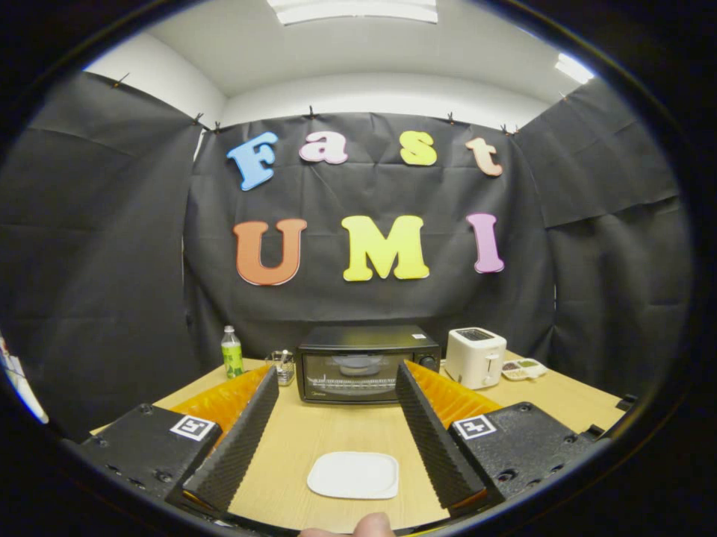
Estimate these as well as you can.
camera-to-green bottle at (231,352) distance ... 596 mm
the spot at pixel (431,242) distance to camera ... 990 mm
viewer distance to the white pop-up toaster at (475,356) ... 538 mm
